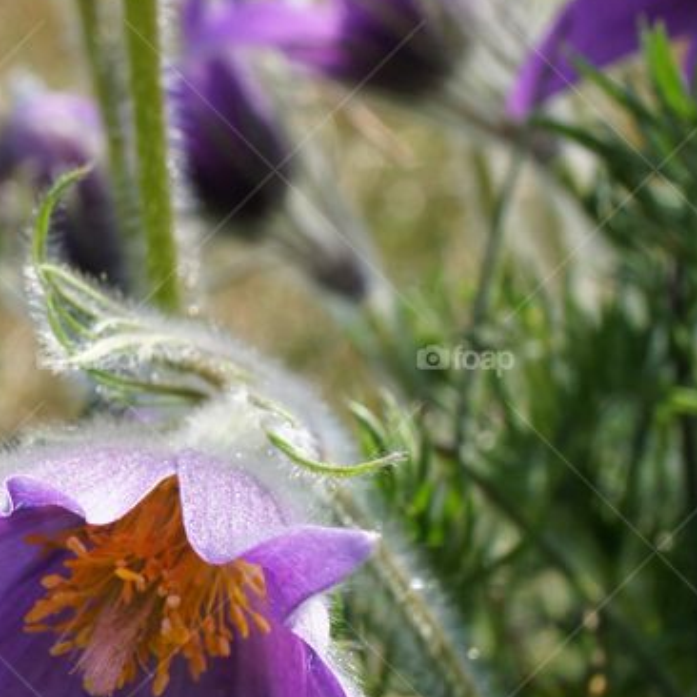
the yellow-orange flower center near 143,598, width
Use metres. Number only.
0.018
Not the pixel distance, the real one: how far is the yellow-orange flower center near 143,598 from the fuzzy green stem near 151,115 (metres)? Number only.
0.042
